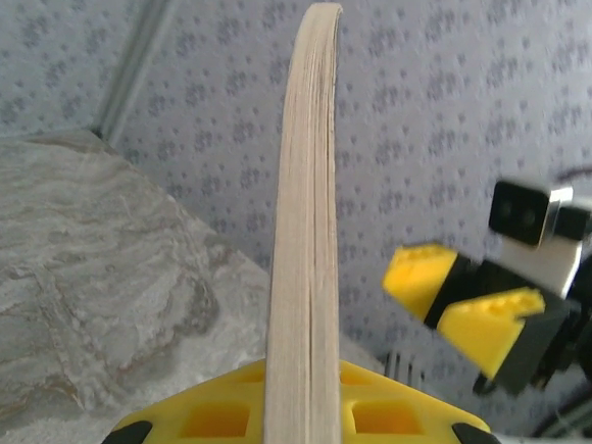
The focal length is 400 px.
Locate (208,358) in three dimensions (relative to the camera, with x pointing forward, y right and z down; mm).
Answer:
(511, -113, 176)

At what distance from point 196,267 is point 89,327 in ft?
0.675

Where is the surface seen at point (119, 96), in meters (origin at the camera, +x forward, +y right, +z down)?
(0.777, -0.342, -0.244)

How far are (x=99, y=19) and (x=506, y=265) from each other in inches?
27.18

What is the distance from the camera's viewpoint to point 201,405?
0.230 ft

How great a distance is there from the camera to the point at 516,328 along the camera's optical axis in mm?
207

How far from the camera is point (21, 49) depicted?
563 mm

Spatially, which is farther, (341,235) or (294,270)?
(341,235)

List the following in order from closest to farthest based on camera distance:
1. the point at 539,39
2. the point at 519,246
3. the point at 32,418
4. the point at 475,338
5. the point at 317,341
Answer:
the point at 317,341 → the point at 475,338 → the point at 519,246 → the point at 32,418 → the point at 539,39

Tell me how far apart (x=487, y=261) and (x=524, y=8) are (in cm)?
47.5

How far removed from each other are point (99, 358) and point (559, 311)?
1.398 feet

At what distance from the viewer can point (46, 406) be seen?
0.362 meters

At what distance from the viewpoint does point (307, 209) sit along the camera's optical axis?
0.214 ft

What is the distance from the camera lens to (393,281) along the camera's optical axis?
0.267 metres

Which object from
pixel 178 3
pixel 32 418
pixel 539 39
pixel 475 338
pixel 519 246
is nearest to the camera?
pixel 475 338

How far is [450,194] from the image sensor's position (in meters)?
0.674

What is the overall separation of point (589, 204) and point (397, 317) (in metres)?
0.550

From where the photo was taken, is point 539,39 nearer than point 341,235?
Yes

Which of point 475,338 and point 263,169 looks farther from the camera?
point 263,169

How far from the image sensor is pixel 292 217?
0.065 meters

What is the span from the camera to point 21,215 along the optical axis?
0.513 meters

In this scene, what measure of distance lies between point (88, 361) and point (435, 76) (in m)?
0.615

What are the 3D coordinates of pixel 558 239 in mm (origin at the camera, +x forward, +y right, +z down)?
(261, 173, 11)
